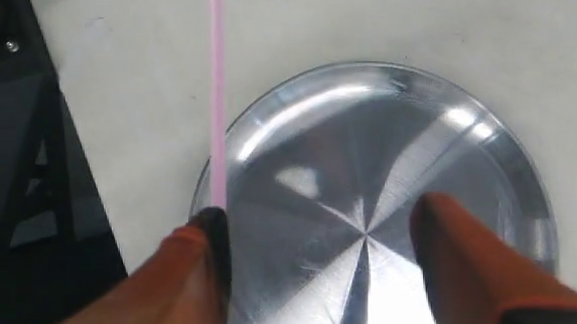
To grasp the stick located at (217, 34), the jaws have to slide left.
The Euclidean distance from the gripper fingertips to the plate located at (482, 146) is 28.1 cm.
Along the tool axis, the stick located at (217, 34) sits beyond the tool tip by 32.1 cm.
